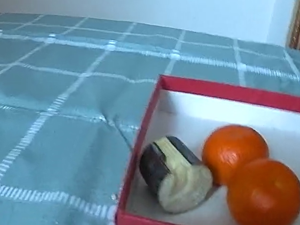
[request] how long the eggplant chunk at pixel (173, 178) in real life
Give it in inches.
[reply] 1.8 inches.
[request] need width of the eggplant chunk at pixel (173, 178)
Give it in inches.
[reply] 1.1 inches.
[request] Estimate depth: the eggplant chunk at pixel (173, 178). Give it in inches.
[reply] 7.9 inches.
